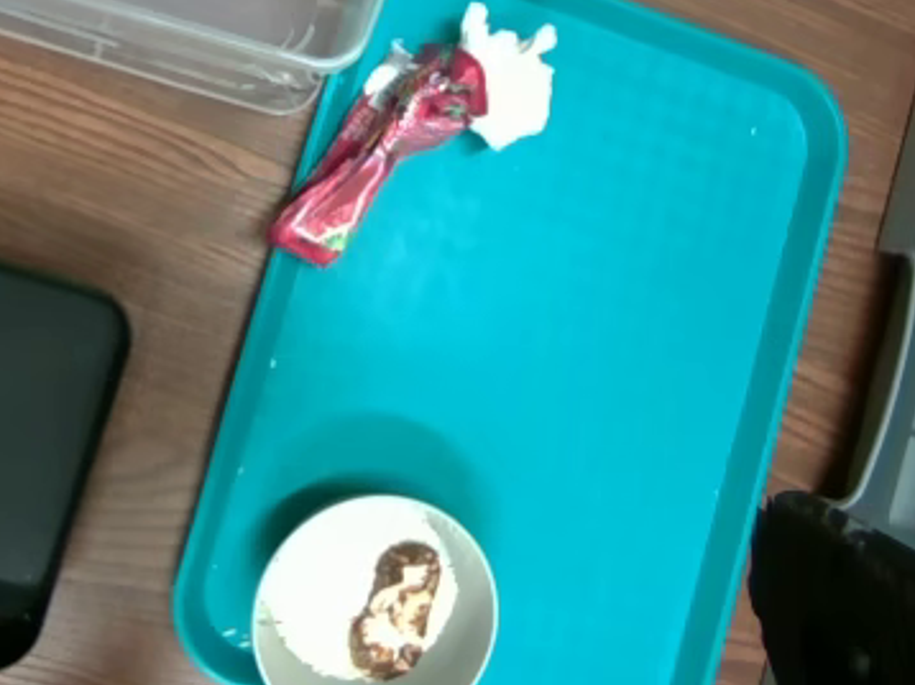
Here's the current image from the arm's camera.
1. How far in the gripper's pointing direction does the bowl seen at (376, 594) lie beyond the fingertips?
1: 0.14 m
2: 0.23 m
2
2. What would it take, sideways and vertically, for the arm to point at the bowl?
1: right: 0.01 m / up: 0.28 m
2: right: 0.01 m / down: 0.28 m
2
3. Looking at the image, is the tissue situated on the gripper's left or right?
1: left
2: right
2
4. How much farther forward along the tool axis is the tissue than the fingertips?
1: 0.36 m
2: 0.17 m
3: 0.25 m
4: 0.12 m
1
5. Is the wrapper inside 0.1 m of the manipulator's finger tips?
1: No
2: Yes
1
